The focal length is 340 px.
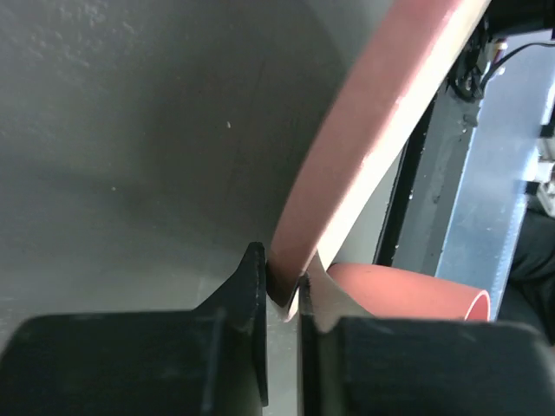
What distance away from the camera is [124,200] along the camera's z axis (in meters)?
0.146

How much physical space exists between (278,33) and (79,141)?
0.395 ft

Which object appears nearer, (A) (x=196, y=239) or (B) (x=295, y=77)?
(A) (x=196, y=239)

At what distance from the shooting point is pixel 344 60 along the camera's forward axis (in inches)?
9.17

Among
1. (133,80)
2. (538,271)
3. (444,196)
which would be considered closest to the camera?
(133,80)

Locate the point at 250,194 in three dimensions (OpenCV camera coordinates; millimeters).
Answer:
(-18, -8, 196)

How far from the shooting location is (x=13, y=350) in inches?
1.25

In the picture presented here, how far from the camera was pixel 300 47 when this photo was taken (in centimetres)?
20.2

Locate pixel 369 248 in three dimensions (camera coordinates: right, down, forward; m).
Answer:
(0.080, 0.036, 0.308)

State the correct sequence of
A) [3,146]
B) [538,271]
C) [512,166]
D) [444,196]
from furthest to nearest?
[538,271] → [512,166] → [444,196] → [3,146]

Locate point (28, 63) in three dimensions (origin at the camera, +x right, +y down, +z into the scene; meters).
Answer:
(-0.087, -0.050, 0.115)

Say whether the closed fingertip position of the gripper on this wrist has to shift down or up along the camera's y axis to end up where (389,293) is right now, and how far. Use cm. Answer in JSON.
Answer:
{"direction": "down", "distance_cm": 3.6}

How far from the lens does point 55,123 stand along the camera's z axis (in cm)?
12.3

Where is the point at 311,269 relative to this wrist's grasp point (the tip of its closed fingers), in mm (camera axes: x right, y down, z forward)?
(9, 1, -40)

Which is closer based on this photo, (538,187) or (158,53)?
(158,53)

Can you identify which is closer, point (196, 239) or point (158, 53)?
point (158, 53)

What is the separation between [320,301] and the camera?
0.277 feet

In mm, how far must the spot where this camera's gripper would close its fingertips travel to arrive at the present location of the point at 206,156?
64

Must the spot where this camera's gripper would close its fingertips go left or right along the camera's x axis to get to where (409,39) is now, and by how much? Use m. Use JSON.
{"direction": "right", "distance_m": 0.027}

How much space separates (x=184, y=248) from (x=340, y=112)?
119 millimetres

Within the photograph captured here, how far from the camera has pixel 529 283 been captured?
2.764 ft

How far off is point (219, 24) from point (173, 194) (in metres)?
0.085

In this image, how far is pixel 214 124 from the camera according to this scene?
17.1cm

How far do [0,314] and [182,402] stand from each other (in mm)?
129

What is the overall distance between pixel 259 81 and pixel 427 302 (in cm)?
16.1

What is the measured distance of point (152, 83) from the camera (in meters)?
0.145

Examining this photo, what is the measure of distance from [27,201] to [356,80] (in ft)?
0.398
